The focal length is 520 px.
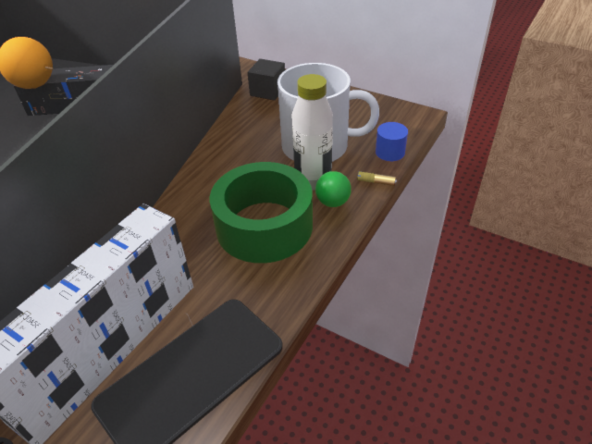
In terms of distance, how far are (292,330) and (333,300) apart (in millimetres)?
858

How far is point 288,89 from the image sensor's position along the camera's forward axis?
64.0 centimetres

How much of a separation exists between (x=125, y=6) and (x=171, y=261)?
0.467m

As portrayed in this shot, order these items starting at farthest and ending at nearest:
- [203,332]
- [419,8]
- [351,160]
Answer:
[419,8] > [351,160] > [203,332]

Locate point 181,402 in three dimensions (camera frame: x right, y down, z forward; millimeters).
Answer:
(-92, 146, 417)

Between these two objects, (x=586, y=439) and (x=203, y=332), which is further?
(x=586, y=439)

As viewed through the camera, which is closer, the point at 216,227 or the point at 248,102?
the point at 216,227

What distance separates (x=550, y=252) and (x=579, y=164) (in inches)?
13.26

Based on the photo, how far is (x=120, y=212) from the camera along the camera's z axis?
53.5 centimetres

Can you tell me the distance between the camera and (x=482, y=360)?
134.4 cm

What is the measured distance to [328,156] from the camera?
58.4 centimetres

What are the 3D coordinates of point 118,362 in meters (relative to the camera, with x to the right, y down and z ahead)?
(-0.154, 0.122, 0.451)

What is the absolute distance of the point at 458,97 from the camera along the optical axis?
2.584ft

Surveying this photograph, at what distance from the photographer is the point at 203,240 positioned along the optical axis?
55.6cm

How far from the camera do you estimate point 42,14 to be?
80.1 centimetres

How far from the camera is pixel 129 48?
796mm

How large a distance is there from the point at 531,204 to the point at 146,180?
1.273 meters
